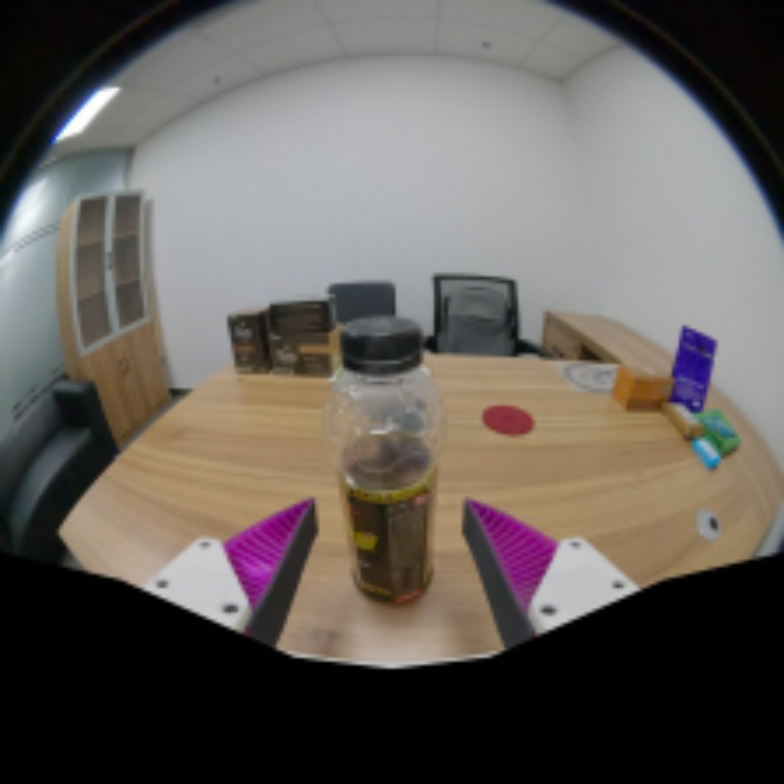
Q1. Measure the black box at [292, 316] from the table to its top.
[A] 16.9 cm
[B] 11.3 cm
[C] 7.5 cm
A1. A

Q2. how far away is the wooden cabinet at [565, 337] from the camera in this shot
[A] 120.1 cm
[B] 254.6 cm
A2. A

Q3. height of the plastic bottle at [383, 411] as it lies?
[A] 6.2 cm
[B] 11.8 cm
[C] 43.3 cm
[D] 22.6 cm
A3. D

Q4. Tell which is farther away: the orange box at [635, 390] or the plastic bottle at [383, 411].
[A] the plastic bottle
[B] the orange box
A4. B

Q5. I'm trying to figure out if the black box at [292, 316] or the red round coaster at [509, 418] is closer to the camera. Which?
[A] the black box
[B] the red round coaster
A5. B

